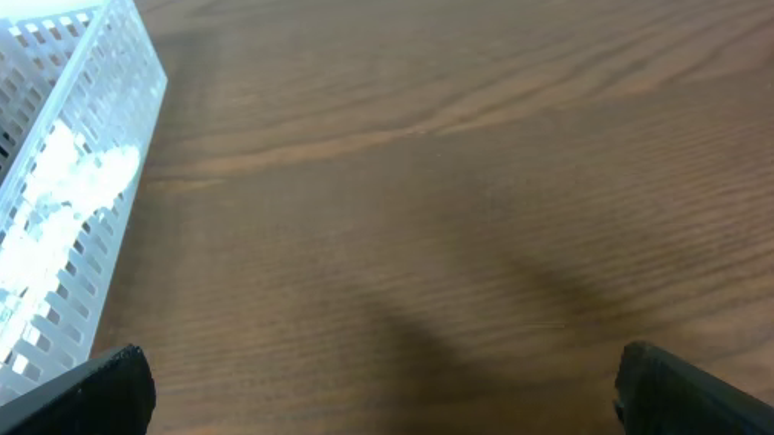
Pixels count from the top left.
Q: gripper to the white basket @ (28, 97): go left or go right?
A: Should be left.
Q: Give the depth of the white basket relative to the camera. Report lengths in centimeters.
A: 39.1 cm from the camera.
